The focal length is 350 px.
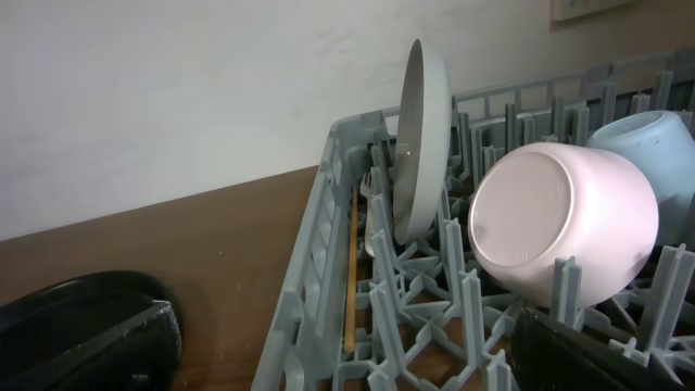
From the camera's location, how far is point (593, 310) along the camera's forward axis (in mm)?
243

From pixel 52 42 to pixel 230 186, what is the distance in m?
0.343

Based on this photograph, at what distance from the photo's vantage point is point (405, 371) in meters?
0.237

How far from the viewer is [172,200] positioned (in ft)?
2.171

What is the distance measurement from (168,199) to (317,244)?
48.8 centimetres

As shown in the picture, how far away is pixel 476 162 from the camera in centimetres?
43.6

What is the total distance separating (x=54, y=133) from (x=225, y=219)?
35.0 centimetres

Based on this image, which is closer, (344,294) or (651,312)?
(651,312)

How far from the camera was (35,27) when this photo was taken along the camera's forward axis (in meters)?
0.528

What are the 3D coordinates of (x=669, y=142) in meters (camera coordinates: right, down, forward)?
(0.223, -0.035, 0.240)

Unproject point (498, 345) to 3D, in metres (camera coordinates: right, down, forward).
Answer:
(0.109, 0.107, 0.247)

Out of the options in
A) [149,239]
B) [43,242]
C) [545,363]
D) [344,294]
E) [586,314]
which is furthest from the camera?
[43,242]

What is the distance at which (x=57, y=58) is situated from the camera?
21.52 inches

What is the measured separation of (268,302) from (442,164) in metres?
0.229

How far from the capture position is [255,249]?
45.4 cm

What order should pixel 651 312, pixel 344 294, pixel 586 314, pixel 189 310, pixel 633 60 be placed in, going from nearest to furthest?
pixel 651 312 < pixel 586 314 < pixel 344 294 < pixel 189 310 < pixel 633 60

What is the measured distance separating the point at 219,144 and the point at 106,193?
0.245 m

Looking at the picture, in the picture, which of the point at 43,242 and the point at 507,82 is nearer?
the point at 507,82

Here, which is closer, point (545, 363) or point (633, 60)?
point (545, 363)

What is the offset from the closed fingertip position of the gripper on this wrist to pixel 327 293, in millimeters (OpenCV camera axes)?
(-13, 43, 180)

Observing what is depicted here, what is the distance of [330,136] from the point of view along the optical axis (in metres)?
0.443

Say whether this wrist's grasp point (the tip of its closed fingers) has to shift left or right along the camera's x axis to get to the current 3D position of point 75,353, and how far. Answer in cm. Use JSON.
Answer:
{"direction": "left", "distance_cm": 5.0}

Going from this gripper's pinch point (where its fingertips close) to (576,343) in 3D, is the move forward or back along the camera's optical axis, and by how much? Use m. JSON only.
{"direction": "back", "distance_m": 0.023}

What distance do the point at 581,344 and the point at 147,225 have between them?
0.649m

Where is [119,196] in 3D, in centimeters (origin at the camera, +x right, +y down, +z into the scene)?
(-42.1, 0.3, 65.6)

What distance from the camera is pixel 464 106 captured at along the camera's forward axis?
0.478 m

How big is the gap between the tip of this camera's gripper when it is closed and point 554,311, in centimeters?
17.2
